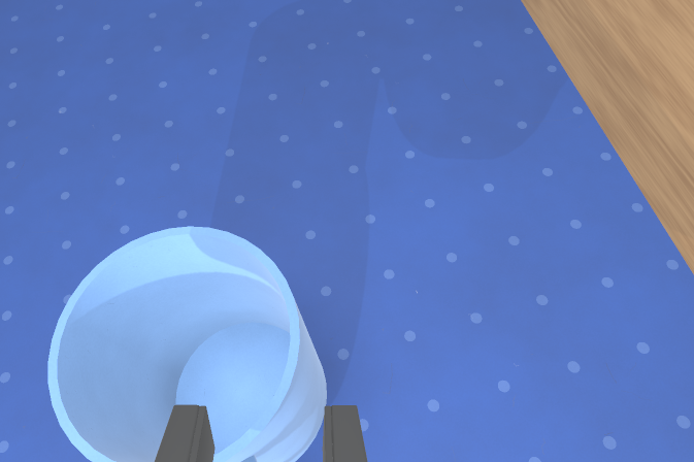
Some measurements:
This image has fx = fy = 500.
Fingertips: closer than 9 inches to the mug?
yes
I'm aiming for the surface at (x=338, y=348): left or right from here? Use a full sentence.
The surface at (x=338, y=348) is positioned to the gripper's right.
Which way, and how far, should the hand shift sideways to be centered on the surface at (x=526, y=166)? Use a full sentence.
The left/right gap between the gripper fingers and the surface at (x=526, y=166) measures 5.6 inches right.
Robot self-check: advance 5 inches in gripper direction; still short of the surface at (x=61, y=236)?
yes
